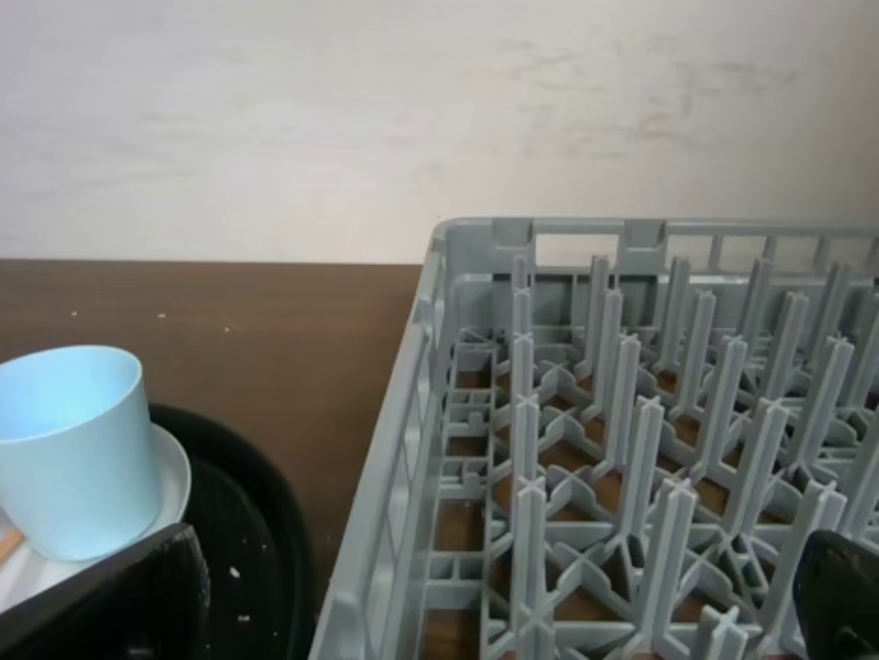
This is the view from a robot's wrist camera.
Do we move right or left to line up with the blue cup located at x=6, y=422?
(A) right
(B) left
B
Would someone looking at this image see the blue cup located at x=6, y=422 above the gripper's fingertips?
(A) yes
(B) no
A
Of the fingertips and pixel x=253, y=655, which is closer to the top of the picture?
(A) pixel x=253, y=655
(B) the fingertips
B
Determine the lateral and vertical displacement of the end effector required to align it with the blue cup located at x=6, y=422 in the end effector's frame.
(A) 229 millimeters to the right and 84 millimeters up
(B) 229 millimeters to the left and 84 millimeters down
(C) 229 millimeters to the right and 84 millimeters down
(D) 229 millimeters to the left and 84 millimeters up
B
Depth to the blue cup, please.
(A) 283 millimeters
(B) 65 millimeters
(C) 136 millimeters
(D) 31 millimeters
A
